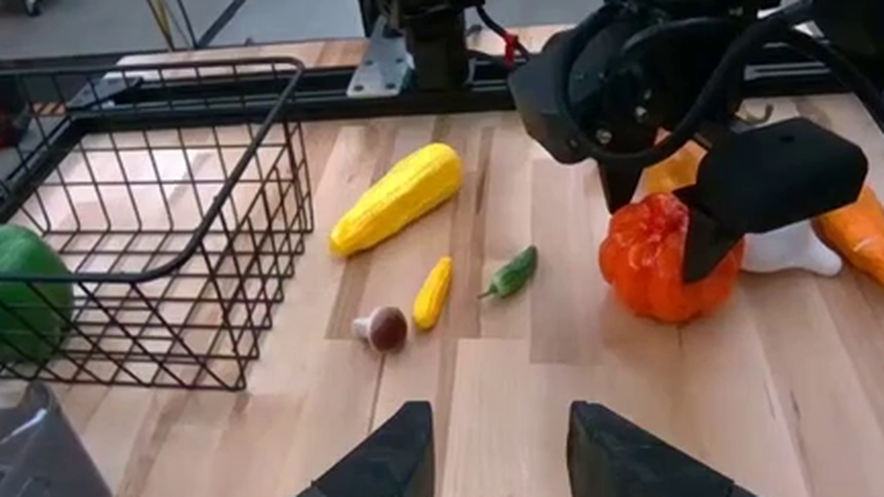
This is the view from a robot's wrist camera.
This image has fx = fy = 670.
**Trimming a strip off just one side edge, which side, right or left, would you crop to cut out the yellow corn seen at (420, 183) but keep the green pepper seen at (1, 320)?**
right

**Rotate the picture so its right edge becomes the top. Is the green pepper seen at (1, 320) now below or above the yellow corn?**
below

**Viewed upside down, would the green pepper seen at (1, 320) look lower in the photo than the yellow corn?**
no

